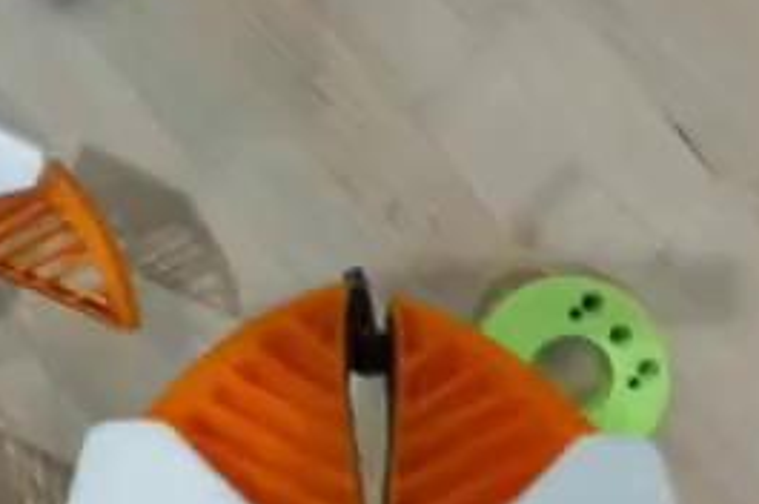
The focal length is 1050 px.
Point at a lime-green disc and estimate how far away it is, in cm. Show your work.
Pixel: (568, 304)
Opposite edges: (524, 286), (665, 404)
Apparent size = sqrt((665 - 524)^2 + (404 - 286)^2) = 184 px
Actual size: about 8.1 cm
Depth = focal length * actual size / apparent size = 1050 * 8.1 / 184 = 46.2 cm
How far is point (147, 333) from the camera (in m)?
0.495
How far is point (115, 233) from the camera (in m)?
0.494
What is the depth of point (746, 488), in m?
0.484
